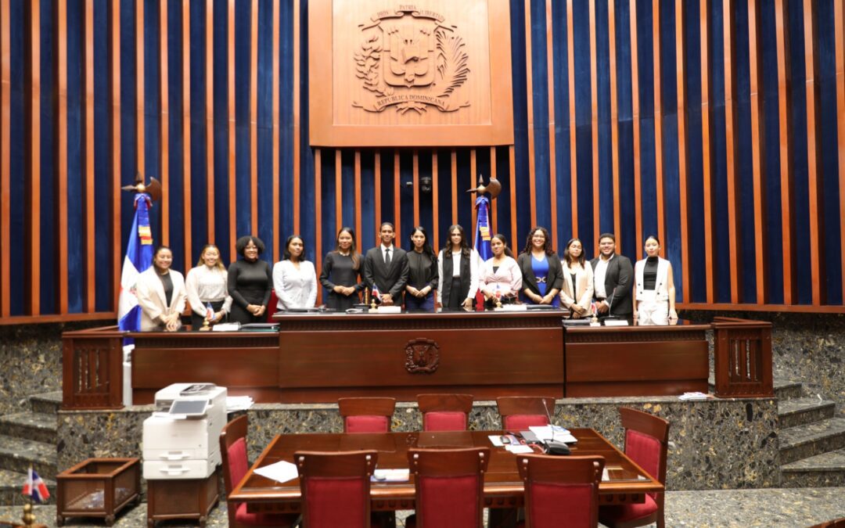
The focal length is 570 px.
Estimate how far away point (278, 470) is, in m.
2.617
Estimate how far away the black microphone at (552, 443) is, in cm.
265.8
